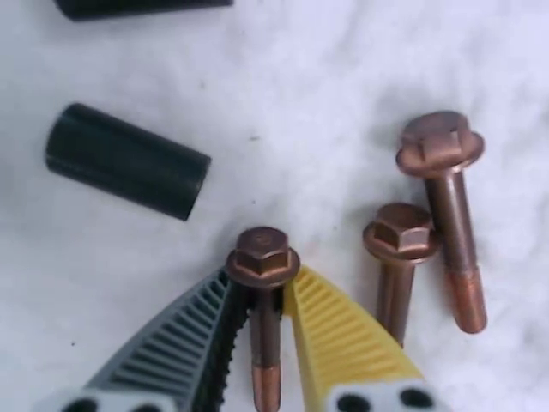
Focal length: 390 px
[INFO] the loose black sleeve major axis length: 42 mm
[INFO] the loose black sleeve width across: 20 mm
